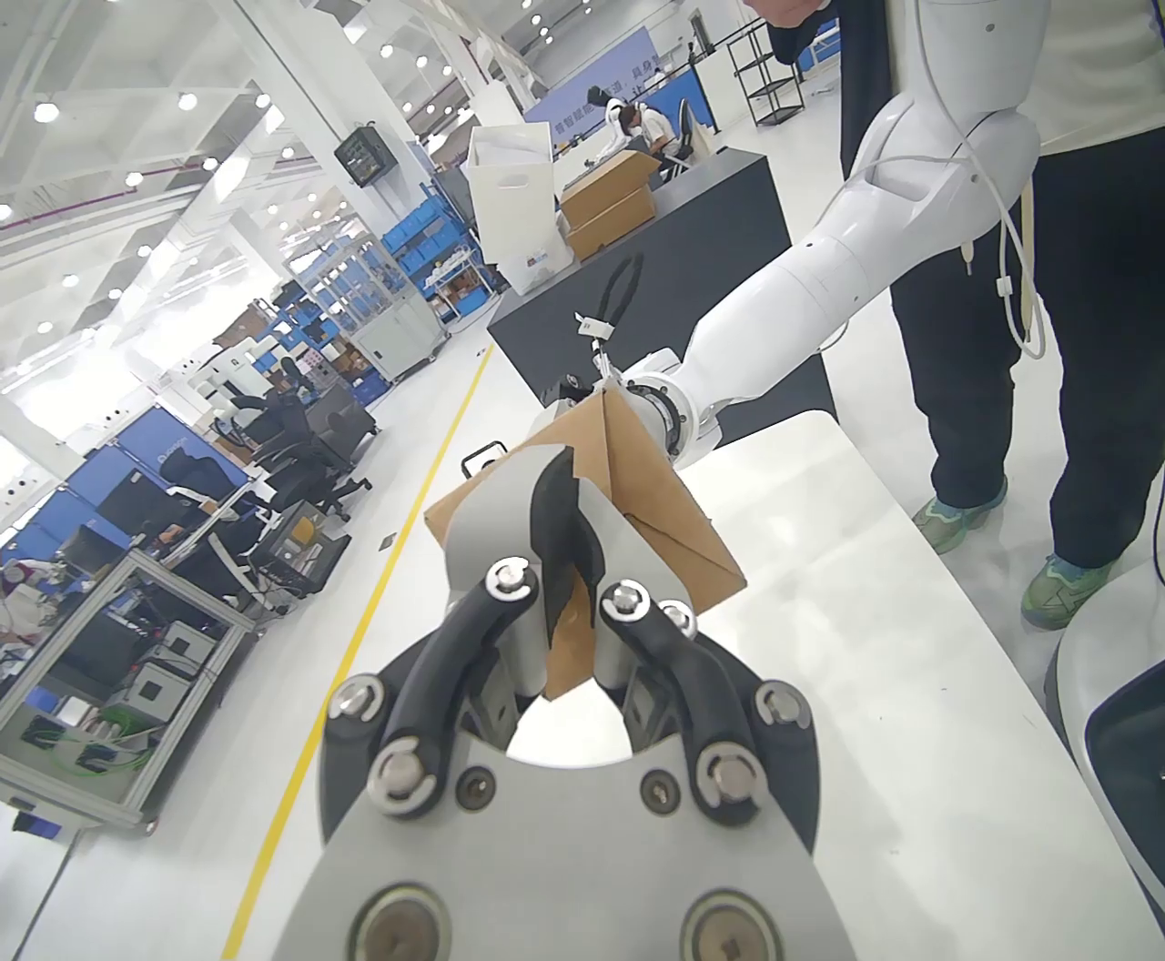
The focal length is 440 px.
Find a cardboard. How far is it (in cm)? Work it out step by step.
Pixel: (633, 211)
Endpoints: (572, 248), (653, 199)
Size in pixels = √((653 - 572)² + (248 - 199)²) = 95 px
True size ≈ 21.3 cm
Distance from the camera = focal length · true size / size in pixels = 440 · 21.3 / 95 = 98.7 cm
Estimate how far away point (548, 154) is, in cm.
102.1
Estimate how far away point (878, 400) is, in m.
1.44
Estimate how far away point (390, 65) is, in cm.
596.7
